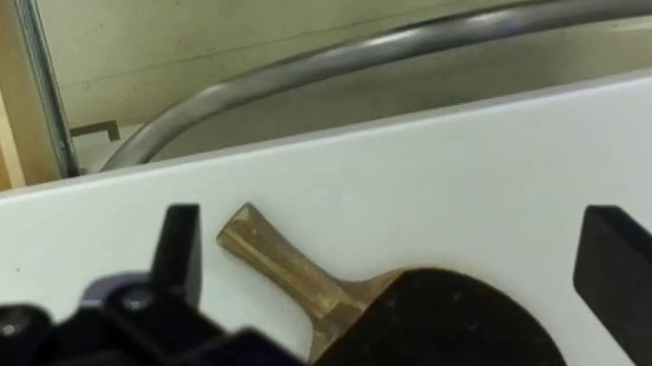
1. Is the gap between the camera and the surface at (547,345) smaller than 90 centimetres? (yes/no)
yes
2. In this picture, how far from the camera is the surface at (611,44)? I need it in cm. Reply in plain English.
125.1 centimetres.
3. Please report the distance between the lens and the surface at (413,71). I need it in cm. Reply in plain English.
Around 127.6 centimetres.
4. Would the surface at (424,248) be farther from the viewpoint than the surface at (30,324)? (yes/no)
yes
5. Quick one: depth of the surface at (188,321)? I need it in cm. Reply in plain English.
10.8 centimetres or so.
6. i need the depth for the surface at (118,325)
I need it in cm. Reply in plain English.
I'd say 10.7 centimetres.
